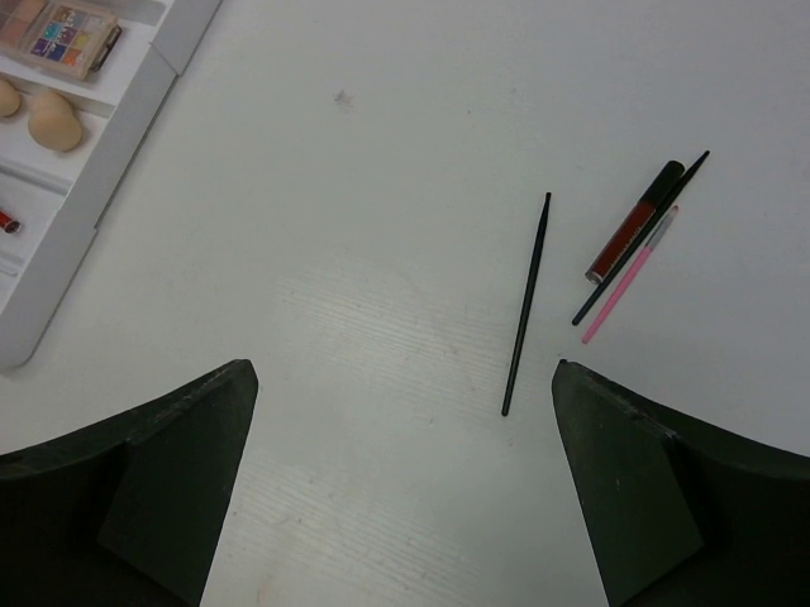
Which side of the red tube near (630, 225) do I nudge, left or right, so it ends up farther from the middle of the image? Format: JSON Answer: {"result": "left"}
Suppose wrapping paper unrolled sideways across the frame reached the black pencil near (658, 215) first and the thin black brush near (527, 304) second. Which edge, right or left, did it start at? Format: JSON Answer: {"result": "right"}
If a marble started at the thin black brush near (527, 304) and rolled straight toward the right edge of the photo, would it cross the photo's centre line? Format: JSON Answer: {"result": "no"}
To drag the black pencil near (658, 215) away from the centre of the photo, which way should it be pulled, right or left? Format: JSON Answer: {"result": "right"}
